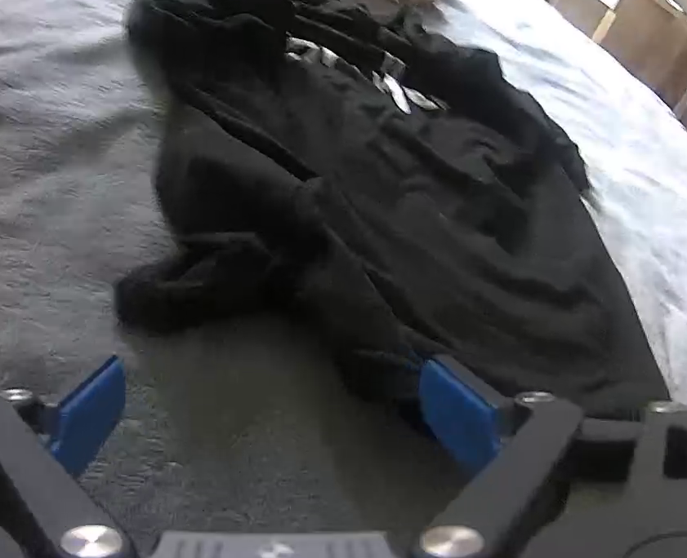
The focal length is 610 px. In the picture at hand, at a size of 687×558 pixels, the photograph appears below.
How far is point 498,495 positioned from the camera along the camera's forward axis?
7.5 cm

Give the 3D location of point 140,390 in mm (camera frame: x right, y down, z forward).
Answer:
(-67, 38, 195)

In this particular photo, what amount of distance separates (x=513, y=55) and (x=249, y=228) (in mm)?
604

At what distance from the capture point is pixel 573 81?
0.781 meters

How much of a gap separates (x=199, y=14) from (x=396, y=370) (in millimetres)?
286

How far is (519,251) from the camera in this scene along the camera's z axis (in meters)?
0.364

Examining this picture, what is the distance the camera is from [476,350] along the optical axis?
0.283m

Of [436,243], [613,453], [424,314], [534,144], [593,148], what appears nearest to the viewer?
[613,453]

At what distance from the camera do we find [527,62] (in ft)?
2.424

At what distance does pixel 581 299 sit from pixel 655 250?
183 mm

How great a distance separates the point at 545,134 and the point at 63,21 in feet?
1.234

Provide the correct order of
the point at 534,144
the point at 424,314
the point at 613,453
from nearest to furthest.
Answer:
the point at 613,453, the point at 424,314, the point at 534,144

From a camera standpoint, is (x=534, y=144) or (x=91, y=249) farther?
(x=534, y=144)

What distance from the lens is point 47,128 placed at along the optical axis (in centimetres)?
26.8

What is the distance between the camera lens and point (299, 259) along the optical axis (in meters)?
0.244

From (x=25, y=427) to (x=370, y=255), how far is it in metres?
0.222

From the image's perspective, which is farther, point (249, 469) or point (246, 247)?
point (246, 247)

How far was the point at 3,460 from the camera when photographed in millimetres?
74

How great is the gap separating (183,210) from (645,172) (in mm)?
561

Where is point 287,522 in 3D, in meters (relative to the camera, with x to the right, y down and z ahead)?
(-0.016, 0.078, 0.185)

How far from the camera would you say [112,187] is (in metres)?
0.263

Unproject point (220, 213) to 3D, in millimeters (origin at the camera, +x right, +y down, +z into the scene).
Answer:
(-51, -27, 252)

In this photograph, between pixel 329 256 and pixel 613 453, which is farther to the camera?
pixel 329 256
